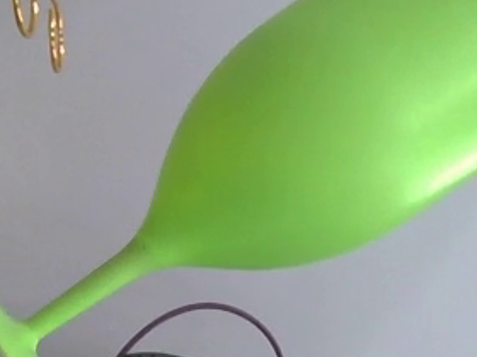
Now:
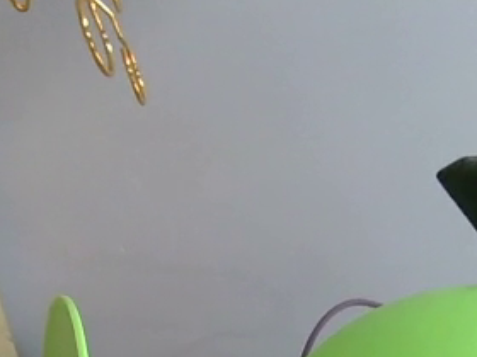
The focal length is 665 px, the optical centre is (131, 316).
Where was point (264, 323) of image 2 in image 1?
[119, 314]
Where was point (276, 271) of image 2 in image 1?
hidden
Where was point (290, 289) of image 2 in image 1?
[152, 289]
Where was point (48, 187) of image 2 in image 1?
out of view
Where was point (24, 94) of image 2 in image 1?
out of view
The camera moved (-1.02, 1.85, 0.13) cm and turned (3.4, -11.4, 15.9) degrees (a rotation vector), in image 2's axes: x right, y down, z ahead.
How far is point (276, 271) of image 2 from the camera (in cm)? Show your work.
In image 1: hidden, so can't triangulate
Estimated depth ≈ 84.5 cm
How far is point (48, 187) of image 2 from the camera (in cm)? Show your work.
In image 1: out of view, so can't triangulate
Estimated depth ≈ 88.9 cm
